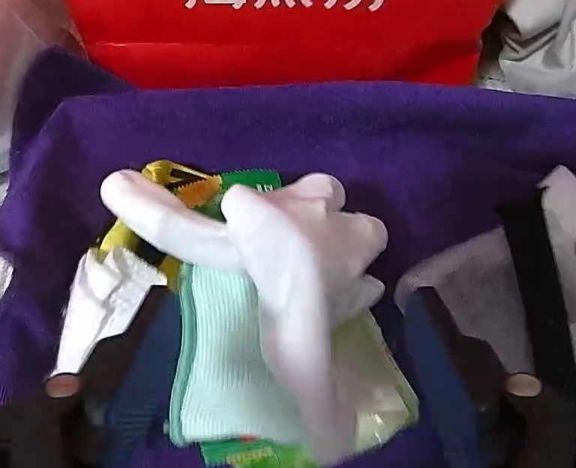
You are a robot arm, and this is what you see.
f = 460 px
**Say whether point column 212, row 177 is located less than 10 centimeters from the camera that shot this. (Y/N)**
N

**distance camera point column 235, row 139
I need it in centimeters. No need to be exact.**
24 centimeters

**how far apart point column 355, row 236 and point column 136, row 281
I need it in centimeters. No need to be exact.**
8 centimeters

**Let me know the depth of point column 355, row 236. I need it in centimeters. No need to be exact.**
17 centimeters

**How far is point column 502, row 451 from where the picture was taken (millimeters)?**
67 millimeters

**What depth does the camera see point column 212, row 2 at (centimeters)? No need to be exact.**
20 centimeters

